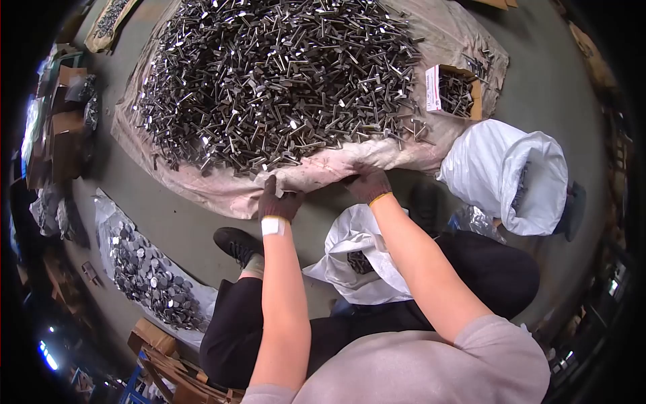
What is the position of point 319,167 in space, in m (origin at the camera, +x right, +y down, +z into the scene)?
(-0.016, -0.090, 0.491)

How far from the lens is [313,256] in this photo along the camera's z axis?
618 mm

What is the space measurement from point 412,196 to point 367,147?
197mm

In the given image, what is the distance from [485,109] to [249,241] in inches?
33.91

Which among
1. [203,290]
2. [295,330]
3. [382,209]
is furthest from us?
[203,290]

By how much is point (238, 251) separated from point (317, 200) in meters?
0.275

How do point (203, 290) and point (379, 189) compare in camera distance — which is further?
point (203, 290)

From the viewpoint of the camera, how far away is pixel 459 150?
47.3 cm

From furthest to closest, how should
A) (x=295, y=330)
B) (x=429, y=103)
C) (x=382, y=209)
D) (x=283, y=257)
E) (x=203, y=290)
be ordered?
1. (x=203, y=290)
2. (x=429, y=103)
3. (x=382, y=209)
4. (x=283, y=257)
5. (x=295, y=330)

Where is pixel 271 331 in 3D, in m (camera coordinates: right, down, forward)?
(-0.085, 0.198, 0.271)

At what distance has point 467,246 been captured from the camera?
0.368 meters

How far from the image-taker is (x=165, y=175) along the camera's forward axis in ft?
1.776

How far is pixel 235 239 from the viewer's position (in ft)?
1.854

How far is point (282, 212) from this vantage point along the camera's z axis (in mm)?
421

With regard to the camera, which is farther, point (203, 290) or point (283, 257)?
point (203, 290)

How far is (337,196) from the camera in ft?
1.768

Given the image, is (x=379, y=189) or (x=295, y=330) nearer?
(x=295, y=330)

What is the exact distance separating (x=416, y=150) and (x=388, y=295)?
382mm

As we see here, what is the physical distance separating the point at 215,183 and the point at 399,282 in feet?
1.804

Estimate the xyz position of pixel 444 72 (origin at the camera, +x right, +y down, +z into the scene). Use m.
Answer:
(0.320, -0.359, 0.402)

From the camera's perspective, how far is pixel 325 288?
0.670 metres

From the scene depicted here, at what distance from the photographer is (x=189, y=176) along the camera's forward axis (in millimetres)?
542

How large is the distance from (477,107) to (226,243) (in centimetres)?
83.7
